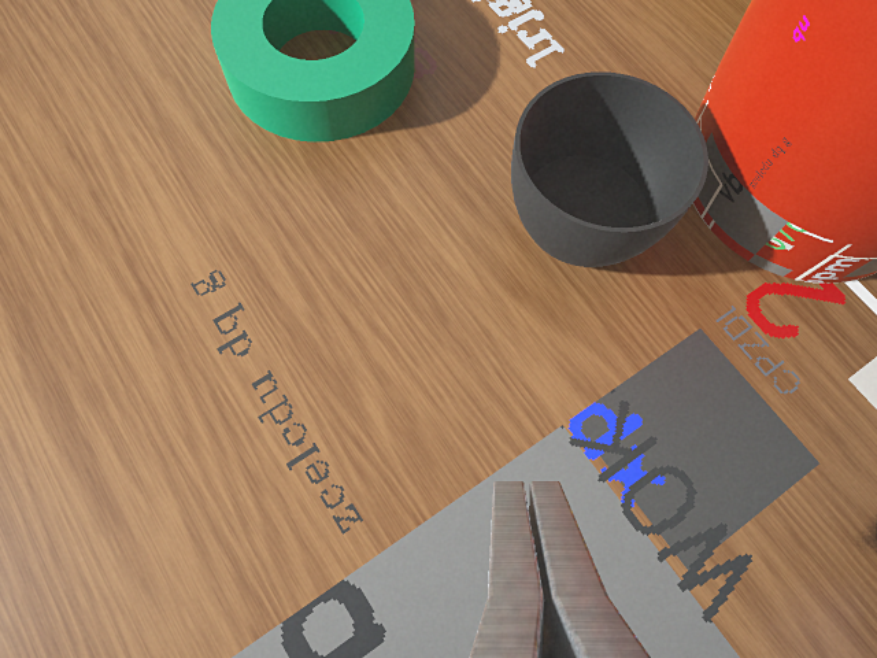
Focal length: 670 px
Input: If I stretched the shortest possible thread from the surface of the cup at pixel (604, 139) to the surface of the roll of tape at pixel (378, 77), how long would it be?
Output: 4.7 cm
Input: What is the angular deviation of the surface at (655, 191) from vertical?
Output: 20°
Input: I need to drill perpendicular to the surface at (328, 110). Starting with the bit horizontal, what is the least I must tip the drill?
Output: 0°
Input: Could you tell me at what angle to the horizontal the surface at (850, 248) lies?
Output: 87°
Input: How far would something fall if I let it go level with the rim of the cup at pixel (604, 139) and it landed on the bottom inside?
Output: 2.9 cm
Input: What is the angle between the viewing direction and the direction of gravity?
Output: 22°
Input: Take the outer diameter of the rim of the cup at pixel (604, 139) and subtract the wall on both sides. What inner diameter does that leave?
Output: 4.8 cm
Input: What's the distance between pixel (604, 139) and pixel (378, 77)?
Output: 7.1 cm
